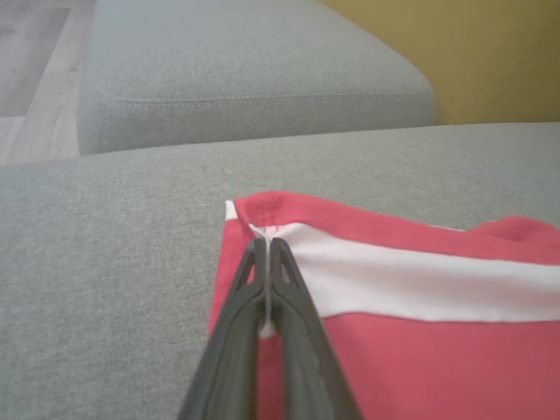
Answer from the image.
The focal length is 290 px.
Report the depth difference of the spot at (x=354, y=102) with respect to the spot at (x=307, y=158). Use a full sentence.
In this image, the spot at (x=354, y=102) is behind the spot at (x=307, y=158) by roughly 20.0cm.
Camera-to-mustard-yellow backrest at pixel (x=504, y=53) range? Use a full sentence.
The distance from the camera to the mustard-yellow backrest at pixel (x=504, y=53) comes out to 44.1cm.
The spot at (x=367, y=175) is how far from the camera? Use a full sentence.
In camera coordinates, the spot at (x=367, y=175) has a depth of 20.6cm.
